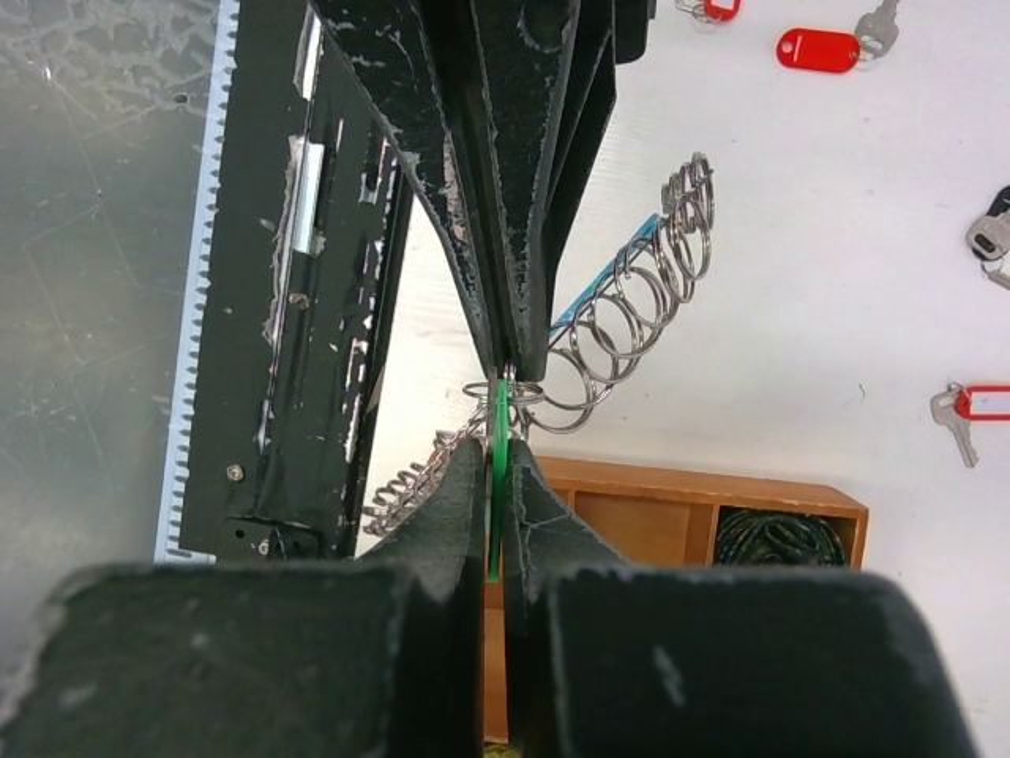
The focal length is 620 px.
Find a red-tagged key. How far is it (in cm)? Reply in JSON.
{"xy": [805, 48], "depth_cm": 36.9}
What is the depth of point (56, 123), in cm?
39.8
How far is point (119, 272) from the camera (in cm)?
40.7
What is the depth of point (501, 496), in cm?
10.9
